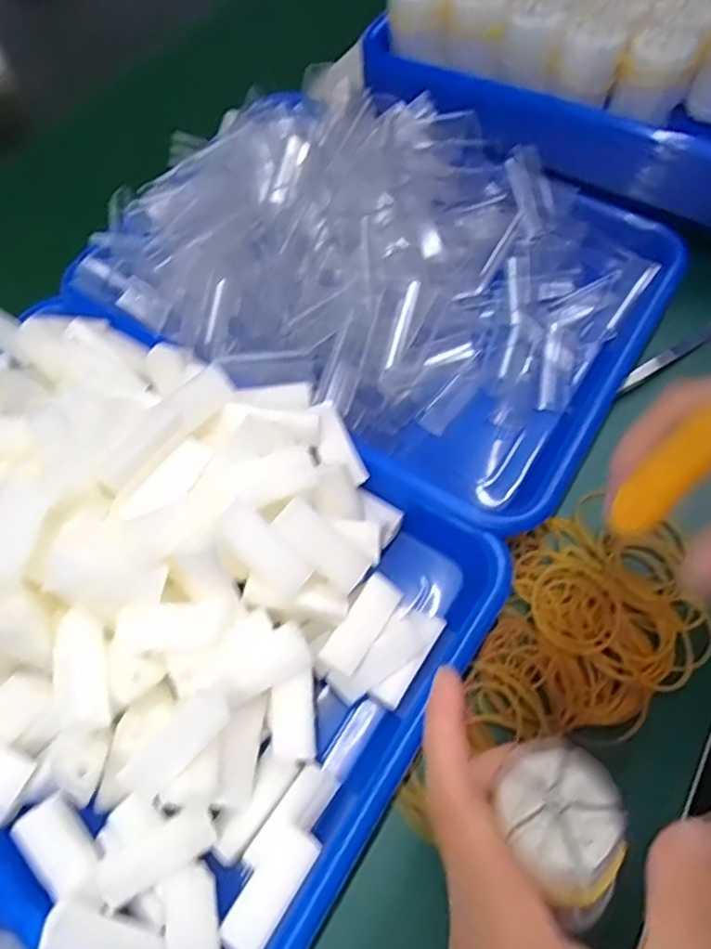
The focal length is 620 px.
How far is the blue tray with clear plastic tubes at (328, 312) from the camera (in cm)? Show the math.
Edge pixels: (118, 209), (573, 482)
Actual size ≈ 32.4 cm
Size in the image = √((573 − 118)² + (482 − 209)²) = 531 px
Distance = focal length × actual size ÷ size in the image = 620 × 32.4 ÷ 531 = 37.8 cm
